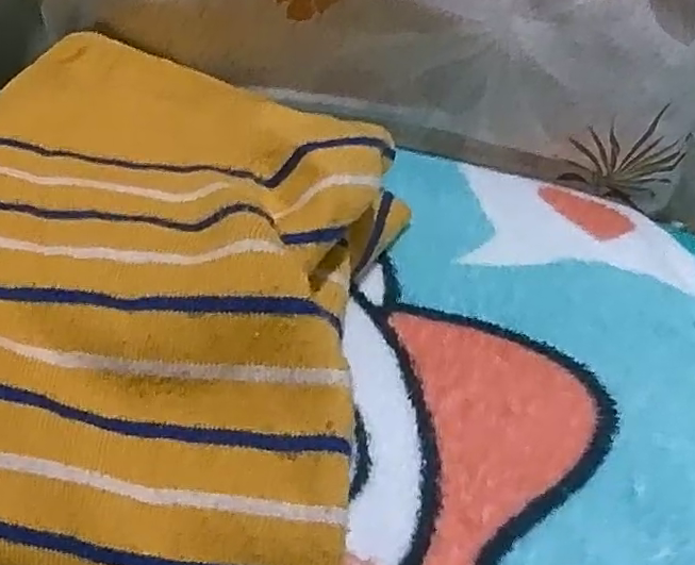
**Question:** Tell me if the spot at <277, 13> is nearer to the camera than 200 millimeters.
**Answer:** No

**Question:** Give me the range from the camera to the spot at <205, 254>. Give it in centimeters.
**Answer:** 21.4 centimeters

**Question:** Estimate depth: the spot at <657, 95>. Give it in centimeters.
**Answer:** 34.1 centimeters

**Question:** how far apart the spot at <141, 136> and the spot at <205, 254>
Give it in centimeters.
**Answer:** 10.5 centimeters

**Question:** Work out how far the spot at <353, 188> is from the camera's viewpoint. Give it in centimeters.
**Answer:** 25.8 centimeters

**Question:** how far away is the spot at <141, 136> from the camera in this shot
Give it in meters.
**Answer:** 0.287 meters

